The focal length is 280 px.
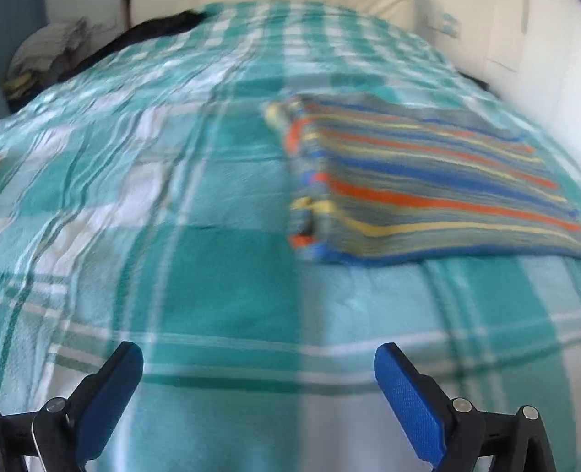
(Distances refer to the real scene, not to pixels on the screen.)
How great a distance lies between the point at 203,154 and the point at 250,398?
194mm

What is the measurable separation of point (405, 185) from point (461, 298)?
94mm

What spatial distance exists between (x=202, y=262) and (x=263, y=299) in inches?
1.58

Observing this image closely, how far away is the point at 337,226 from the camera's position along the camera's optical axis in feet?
0.540

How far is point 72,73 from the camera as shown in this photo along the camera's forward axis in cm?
114.4

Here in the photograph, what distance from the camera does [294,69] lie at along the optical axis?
19.86 inches

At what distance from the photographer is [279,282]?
14.2 cm

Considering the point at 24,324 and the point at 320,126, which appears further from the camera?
the point at 320,126

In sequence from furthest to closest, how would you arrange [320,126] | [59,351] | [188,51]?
[188,51]
[320,126]
[59,351]

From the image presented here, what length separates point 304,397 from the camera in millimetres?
101

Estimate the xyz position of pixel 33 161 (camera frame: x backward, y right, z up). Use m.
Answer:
(-0.232, -0.312, 0.106)

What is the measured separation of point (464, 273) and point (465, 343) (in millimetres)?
50

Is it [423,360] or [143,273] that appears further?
[143,273]

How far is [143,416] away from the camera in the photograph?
0.282ft

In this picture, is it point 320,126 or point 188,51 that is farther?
point 188,51

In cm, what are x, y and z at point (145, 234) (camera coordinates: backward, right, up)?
(-15.8, -8.9, 0.3)

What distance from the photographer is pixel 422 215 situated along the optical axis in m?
0.183

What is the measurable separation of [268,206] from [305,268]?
2.14 inches

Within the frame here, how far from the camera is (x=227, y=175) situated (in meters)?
0.205

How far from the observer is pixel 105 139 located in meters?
0.249

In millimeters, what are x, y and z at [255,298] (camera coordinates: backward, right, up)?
(-134, -17, -30)

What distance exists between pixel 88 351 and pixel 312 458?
11.2cm

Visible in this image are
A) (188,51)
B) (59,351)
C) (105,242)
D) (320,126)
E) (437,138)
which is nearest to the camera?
(59,351)
